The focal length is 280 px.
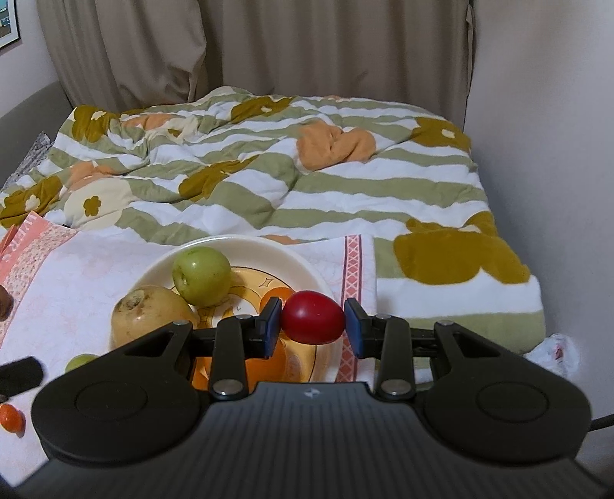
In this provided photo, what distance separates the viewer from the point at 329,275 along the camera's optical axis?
0.903 feet

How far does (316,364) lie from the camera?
190 mm

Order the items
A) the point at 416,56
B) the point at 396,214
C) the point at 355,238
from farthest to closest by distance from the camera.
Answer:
the point at 416,56, the point at 396,214, the point at 355,238

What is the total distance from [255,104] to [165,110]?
44.4 centimetres

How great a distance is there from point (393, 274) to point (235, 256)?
244 mm

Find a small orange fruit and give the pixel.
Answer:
[12, 417]

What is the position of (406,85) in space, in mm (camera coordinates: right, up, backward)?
(439, 684, -1129)

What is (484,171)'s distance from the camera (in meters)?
0.89

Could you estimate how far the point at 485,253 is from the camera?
37.0cm

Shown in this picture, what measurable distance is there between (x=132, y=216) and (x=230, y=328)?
0.70 meters

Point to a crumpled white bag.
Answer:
(553, 351)

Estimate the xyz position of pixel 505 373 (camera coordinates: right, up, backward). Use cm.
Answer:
(4.8, -3.4, -5.2)

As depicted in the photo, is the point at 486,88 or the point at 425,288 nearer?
the point at 425,288

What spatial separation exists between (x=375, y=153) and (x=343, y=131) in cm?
17.9

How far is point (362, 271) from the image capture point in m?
0.27

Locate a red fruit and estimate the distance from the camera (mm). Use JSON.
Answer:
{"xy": [313, 317], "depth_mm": 128}

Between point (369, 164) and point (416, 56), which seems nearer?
point (369, 164)

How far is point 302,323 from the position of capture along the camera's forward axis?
127 millimetres

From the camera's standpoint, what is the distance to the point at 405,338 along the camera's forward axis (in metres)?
0.08

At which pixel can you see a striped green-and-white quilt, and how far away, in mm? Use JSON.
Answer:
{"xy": [307, 180], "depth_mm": 703}

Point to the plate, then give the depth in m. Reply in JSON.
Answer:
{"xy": [246, 244], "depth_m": 0.265}

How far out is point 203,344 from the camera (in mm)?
90
